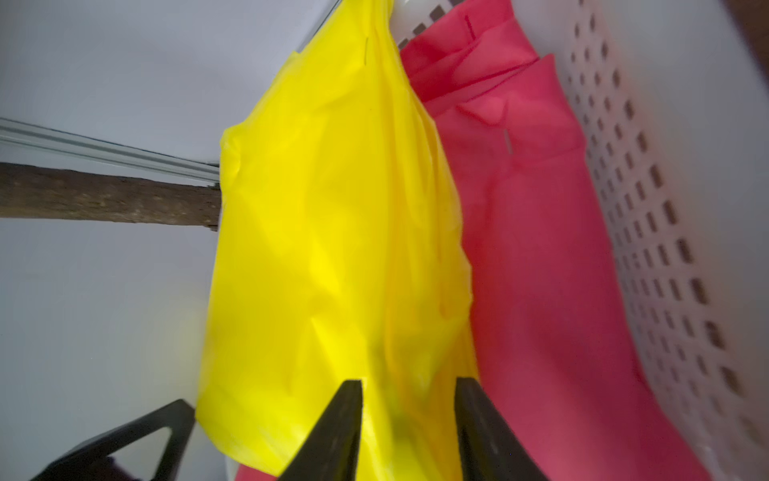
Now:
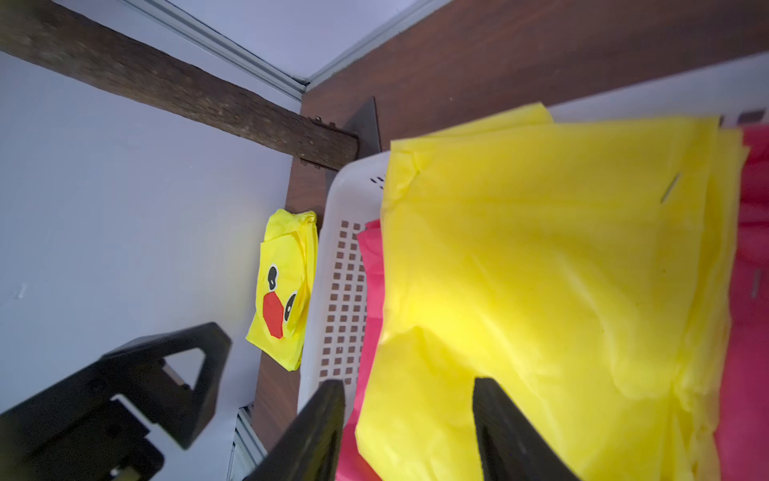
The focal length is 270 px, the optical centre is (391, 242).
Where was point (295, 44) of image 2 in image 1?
[195, 133]
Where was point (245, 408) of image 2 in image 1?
out of view
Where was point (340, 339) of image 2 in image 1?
hidden
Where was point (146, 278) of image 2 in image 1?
[74, 409]
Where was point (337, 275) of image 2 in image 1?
hidden
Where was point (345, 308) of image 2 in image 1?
hidden
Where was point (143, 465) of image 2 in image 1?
moved
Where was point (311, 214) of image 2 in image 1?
hidden
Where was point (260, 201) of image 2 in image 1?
[198, 286]
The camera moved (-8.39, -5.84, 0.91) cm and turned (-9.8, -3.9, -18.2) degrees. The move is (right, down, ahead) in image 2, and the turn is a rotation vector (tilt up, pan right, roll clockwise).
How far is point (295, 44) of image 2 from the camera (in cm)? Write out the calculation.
Match in image 1: (195, 133)
Lens distortion: small, but non-square pixels can throw off triangulation
Estimated depth ≈ 51.4 cm
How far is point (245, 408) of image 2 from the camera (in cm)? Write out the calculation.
Match in image 1: out of view, so can't triangulate
Estimated depth ≈ 64.1 cm
